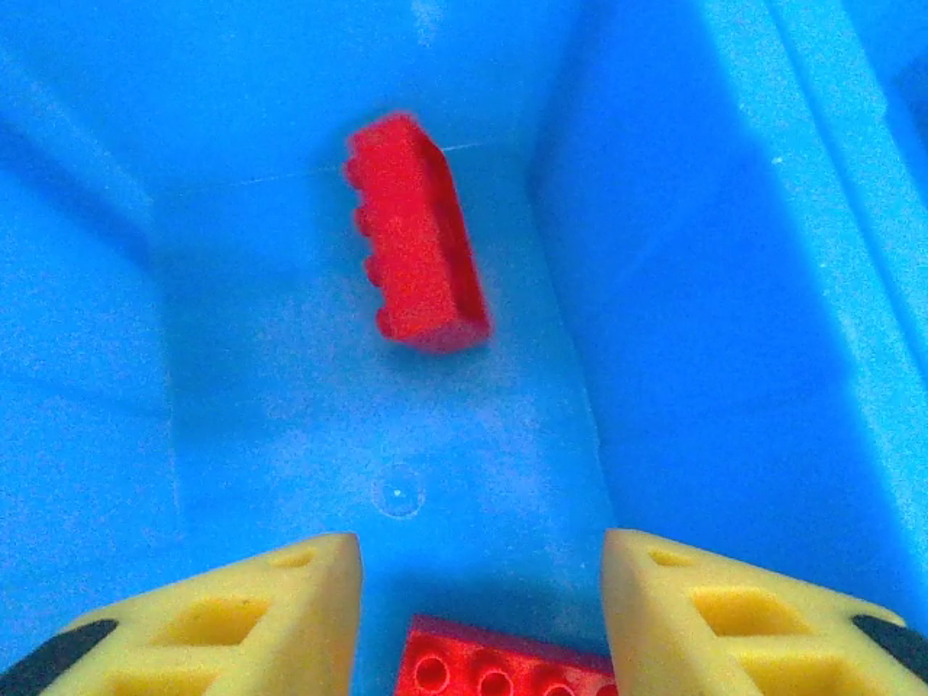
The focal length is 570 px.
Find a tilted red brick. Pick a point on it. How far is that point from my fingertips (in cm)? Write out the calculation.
Where the fingertips would meet: pixel (479, 562), depth ≈ 9.3 cm
Tilted red brick: pixel (416, 232), depth ≈ 15.8 cm
Forward = object depth - fingertip depth = 15.8 - 9.3 = 6.5 cm
Right of the fingertips ≈ -1.6 cm
Down from the fingertips ≈ -6.7 cm
Total distance = √(forward² + right² + down²) = √(6.5² + (-1.6)² + (-6.7)²) = 9.5 cm
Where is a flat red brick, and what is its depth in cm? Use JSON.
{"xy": [500, 667], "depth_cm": 14.2}
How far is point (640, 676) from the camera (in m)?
0.074
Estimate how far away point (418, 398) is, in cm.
17.8
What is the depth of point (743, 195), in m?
0.086
